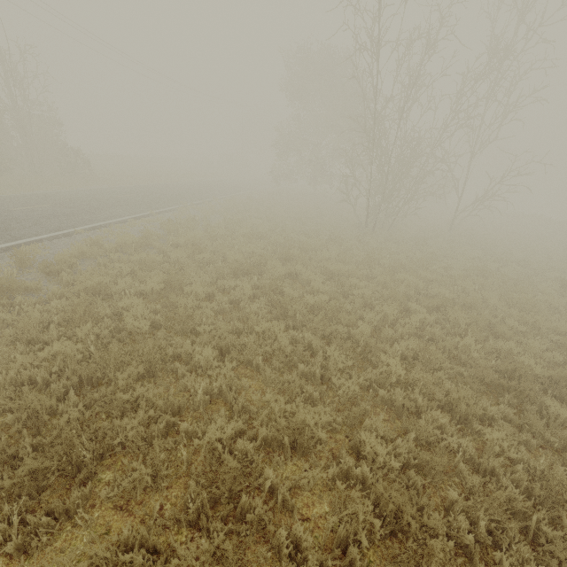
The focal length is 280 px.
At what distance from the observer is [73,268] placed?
8305 mm

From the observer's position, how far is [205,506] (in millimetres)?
3178

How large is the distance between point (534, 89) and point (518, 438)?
20683 millimetres

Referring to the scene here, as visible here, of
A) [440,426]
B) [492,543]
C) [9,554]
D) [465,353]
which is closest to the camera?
[9,554]

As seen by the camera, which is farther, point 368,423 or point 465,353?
point 465,353

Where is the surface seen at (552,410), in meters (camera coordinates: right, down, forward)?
(4.75, 2.25, 5.01)

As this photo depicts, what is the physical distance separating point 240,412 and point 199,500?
1507 mm

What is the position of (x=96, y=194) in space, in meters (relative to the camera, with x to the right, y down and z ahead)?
(-11.55, -5.49, 17.47)

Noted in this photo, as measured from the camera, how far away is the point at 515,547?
3.16m

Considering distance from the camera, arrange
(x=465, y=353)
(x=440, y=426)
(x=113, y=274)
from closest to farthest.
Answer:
1. (x=440, y=426)
2. (x=465, y=353)
3. (x=113, y=274)

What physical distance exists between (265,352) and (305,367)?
1056 millimetres

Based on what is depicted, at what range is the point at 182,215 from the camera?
640 inches

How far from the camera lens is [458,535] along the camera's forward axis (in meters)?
3.17

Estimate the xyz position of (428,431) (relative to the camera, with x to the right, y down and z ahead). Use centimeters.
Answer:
(220, 224, 430)

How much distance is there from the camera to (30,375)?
4520 mm

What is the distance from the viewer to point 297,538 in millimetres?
3023

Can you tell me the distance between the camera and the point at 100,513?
3182mm

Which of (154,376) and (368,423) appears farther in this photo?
(154,376)

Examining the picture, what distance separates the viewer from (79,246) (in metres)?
8.98

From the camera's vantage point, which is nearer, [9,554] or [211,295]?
[9,554]

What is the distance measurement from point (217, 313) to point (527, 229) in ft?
105
